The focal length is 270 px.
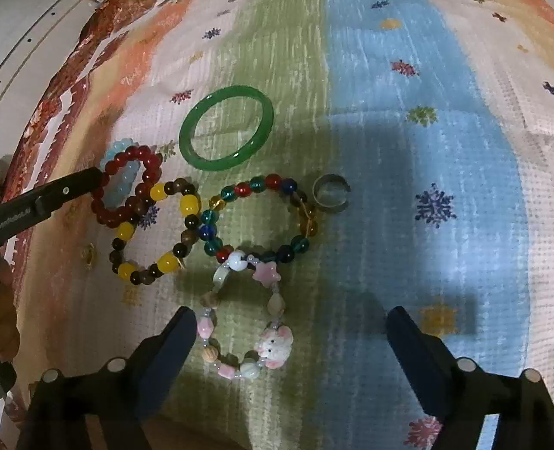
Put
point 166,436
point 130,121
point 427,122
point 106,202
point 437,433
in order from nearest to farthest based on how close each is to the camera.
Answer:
point 437,433, point 166,436, point 427,122, point 106,202, point 130,121

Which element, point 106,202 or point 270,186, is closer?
point 270,186

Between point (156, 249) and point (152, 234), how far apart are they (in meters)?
0.013

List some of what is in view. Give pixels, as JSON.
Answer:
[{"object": "multicolour glass bracelet", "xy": [259, 216]}, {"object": "pink-and-white charm bracelet", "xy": [246, 315]}, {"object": "metal ring", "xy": [330, 194]}, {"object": "yellow-and-brown bracelet", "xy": [155, 231]}]

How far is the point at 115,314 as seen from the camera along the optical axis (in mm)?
163

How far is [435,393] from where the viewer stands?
57mm

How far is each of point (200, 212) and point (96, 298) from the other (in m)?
0.121

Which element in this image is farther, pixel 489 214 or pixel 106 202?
pixel 106 202

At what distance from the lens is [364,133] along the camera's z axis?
14.7 centimetres

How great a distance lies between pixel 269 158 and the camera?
0.162 m

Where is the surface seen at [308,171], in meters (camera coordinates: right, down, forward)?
(0.018, -0.031, 0.151)

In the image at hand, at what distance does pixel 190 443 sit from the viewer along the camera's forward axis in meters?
0.106

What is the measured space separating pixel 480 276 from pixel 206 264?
0.502 feet

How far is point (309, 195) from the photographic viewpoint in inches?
5.77

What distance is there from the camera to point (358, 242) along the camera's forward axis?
13.0 cm

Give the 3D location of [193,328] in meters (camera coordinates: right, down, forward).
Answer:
(-0.038, 0.045, 0.106)

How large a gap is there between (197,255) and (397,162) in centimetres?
12.9

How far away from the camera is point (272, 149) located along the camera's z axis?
16.4 cm
